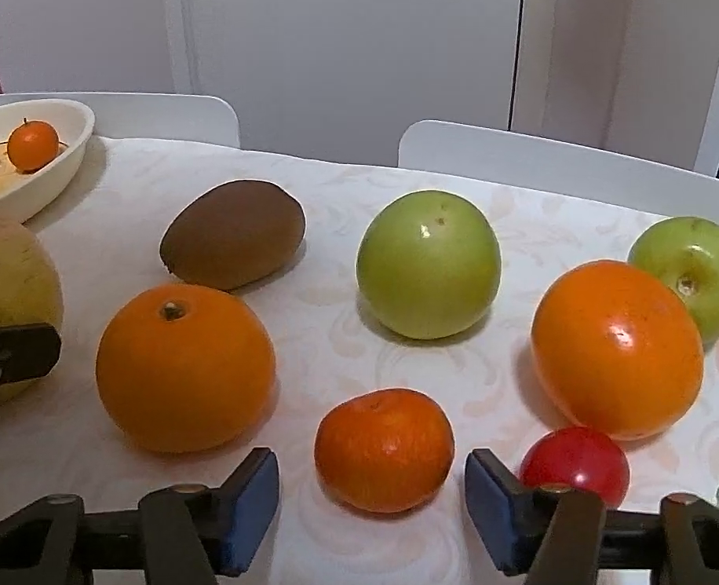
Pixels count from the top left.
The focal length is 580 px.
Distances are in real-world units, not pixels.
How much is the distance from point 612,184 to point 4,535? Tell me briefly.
~0.301 meters
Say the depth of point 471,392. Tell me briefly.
0.202 meters.
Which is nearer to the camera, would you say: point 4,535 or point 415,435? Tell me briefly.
Looks like point 4,535.
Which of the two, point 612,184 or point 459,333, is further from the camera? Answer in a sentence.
It's point 612,184.
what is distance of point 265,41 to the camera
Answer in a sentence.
Its depth is about 1.231 meters.
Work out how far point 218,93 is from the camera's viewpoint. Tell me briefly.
1.348 meters.
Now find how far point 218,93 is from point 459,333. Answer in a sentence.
I'd say 1.288 meters.
